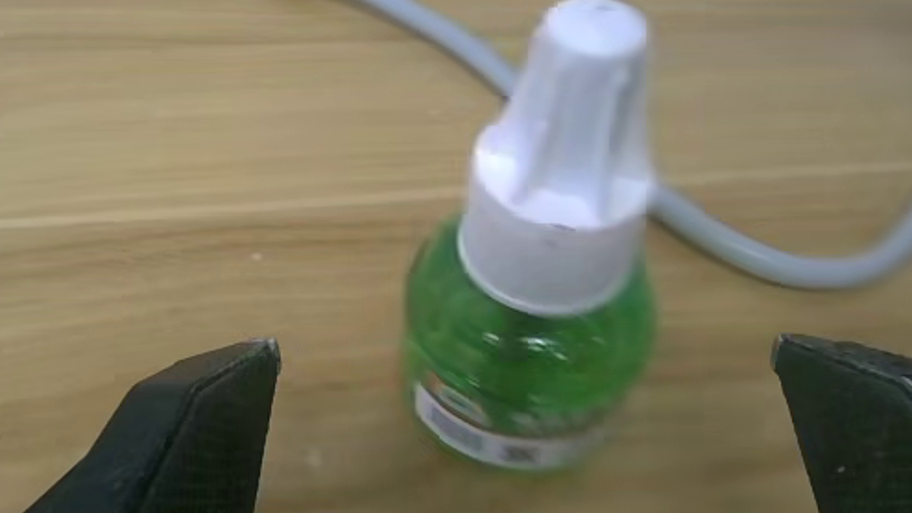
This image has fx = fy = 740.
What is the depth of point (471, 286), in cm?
10.7
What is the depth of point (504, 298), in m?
0.10
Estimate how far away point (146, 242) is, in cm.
16.7
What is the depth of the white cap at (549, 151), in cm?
9.6
